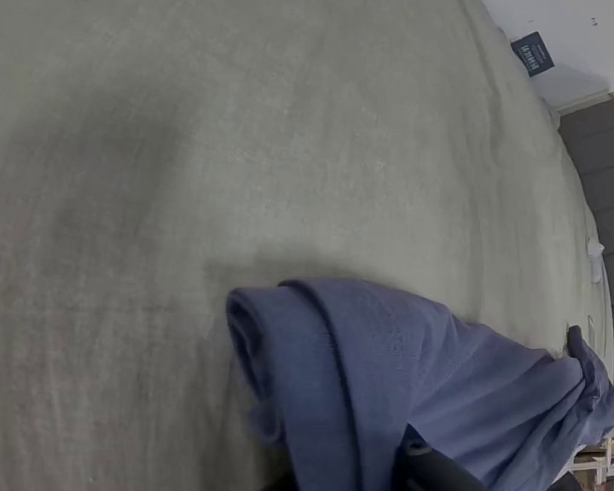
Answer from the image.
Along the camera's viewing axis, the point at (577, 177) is 33 inches out.
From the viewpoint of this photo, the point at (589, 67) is 34 inches away.
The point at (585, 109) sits 37 inches from the camera.
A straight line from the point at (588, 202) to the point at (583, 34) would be 24 inches long.
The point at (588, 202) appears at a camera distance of 32 inches.
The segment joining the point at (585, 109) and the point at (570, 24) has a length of 14 inches.
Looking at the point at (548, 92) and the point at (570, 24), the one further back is the point at (548, 92).
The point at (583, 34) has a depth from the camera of 30 inches.
